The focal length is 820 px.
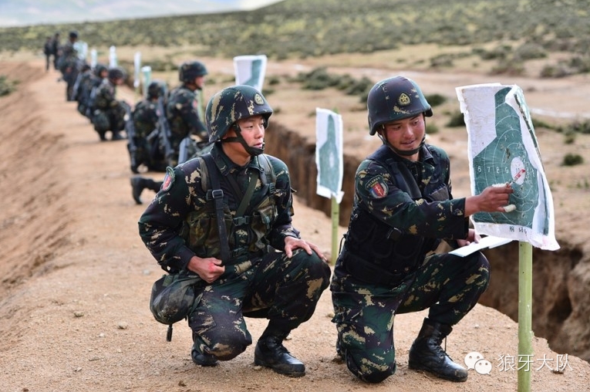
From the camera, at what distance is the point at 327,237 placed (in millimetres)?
9469

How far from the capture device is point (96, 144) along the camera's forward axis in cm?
1828

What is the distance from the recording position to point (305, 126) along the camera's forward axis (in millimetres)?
16670

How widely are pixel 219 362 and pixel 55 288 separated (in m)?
2.64

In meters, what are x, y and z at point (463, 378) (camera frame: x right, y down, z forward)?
(1.00, 1.09, 4.87)

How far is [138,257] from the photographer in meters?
8.31

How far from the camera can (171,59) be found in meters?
48.0

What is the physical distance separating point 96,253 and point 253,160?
167 inches

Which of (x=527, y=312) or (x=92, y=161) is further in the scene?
(x=92, y=161)

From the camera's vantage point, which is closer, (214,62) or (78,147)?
(78,147)

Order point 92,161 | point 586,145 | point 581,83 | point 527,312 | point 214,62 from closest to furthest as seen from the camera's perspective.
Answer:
1. point 527,312
2. point 586,145
3. point 92,161
4. point 581,83
5. point 214,62

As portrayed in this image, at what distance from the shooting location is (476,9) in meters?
61.9

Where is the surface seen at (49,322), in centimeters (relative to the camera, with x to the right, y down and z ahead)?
(-184, 95, 613)

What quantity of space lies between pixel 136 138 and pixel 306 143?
341 centimetres

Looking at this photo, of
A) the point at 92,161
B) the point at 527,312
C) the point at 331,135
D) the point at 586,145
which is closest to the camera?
the point at 527,312

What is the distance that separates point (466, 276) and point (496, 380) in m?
0.67

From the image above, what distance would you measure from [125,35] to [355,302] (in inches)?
2788

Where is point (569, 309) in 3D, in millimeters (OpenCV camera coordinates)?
(2759, 1135, 8203)

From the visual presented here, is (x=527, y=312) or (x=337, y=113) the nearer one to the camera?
(x=527, y=312)

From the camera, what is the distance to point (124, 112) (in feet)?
61.4

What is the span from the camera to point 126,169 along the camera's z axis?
575 inches

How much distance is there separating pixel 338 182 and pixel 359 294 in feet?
7.79

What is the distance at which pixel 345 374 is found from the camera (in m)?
4.97
